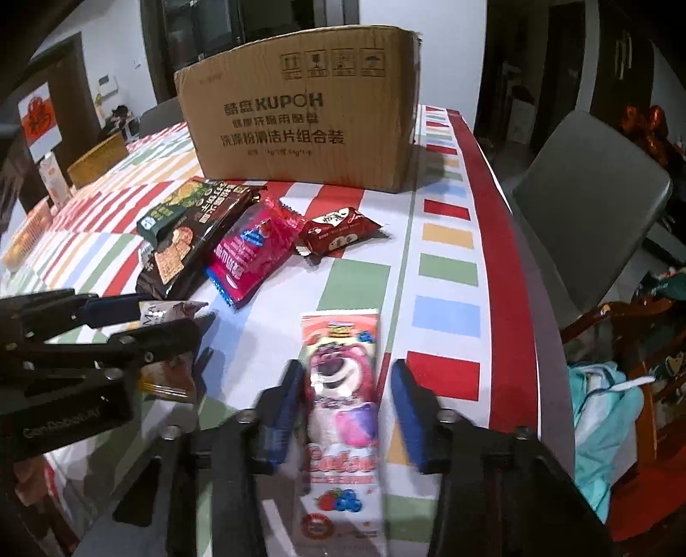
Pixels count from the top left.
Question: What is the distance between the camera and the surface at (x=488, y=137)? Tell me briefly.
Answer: Looks like 93.4 in.

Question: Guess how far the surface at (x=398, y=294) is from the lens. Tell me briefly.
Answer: About 6.1 in from the camera.

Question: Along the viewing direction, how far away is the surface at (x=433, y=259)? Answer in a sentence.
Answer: I'd estimate 6.8 in.

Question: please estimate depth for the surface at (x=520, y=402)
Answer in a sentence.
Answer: That's 4.3 in.

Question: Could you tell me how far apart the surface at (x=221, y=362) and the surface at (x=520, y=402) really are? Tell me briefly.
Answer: Approximately 6.5 in.

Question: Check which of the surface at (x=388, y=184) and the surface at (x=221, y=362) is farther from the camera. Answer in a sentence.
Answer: It's the surface at (x=388, y=184).

